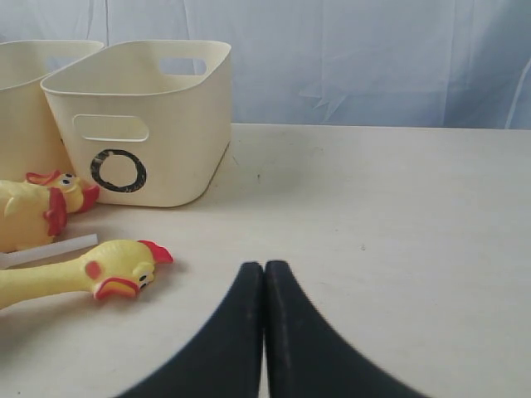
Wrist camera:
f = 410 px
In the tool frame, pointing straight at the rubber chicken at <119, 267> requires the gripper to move down.
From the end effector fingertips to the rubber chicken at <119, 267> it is 264 mm.
